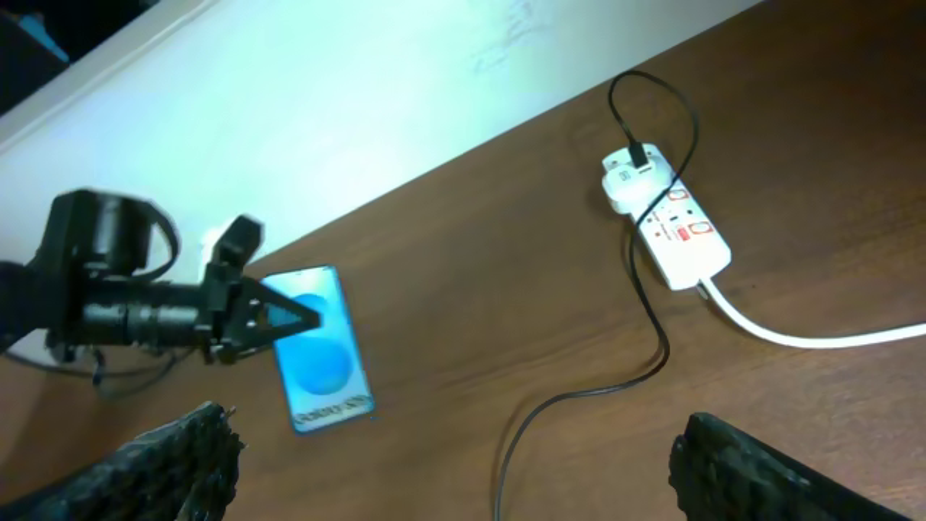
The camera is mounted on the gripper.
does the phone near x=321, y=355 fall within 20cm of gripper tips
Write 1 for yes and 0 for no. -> 0
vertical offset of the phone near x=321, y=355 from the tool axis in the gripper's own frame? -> down 20.0cm
